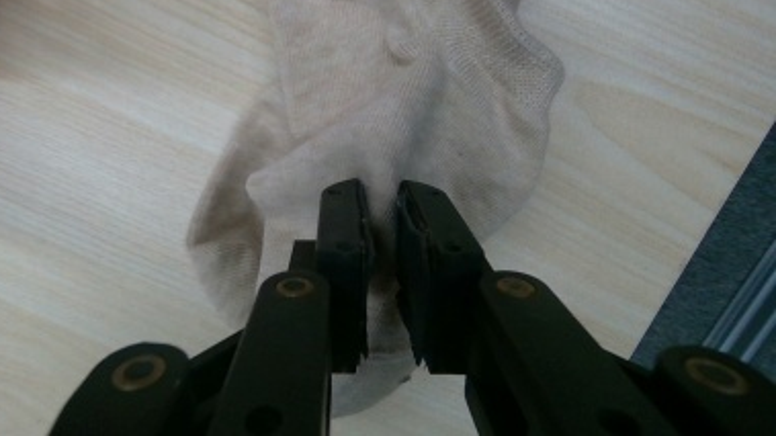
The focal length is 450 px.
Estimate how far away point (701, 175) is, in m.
0.136
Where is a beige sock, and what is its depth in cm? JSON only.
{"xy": [410, 97], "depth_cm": 11.0}
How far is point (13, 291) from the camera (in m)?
0.159
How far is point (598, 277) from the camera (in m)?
0.143
